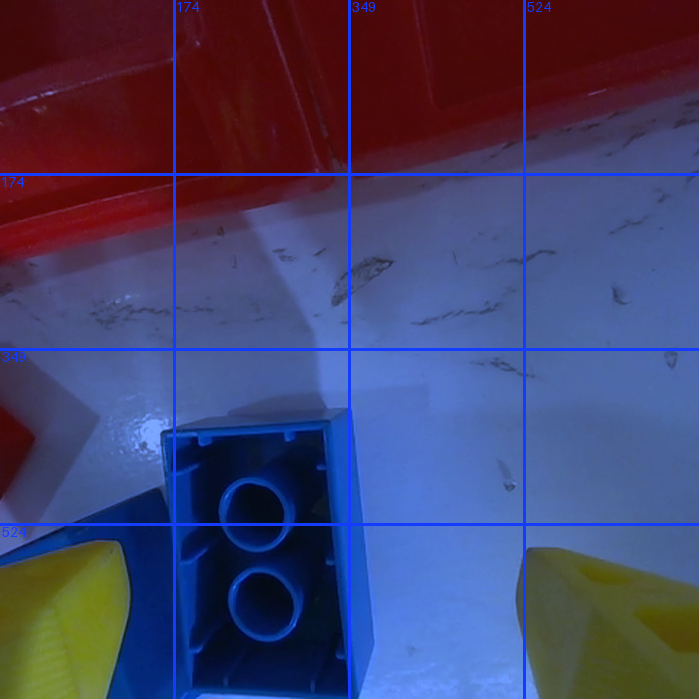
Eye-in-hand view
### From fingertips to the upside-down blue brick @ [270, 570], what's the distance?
0.5 in

